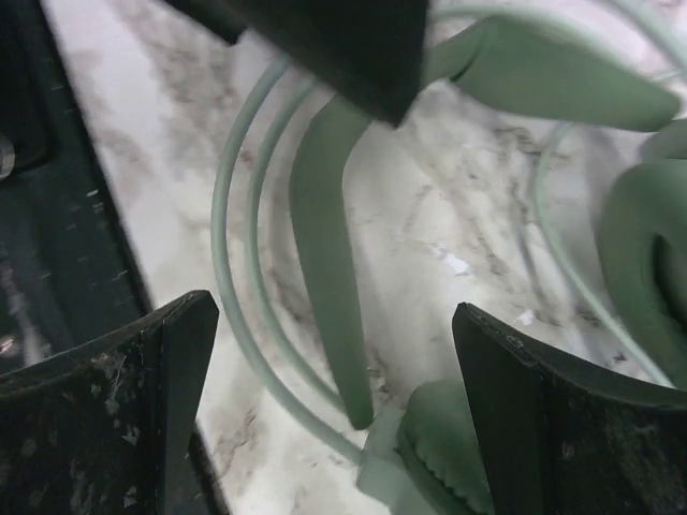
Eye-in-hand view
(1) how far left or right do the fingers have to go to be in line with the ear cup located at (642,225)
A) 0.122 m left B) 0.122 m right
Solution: B) 0.122 m right
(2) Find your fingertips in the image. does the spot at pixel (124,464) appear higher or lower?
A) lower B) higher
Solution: A) lower
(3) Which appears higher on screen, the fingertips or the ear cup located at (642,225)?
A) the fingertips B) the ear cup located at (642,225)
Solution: B) the ear cup located at (642,225)
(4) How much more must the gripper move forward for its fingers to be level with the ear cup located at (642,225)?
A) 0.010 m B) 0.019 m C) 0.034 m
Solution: C) 0.034 m
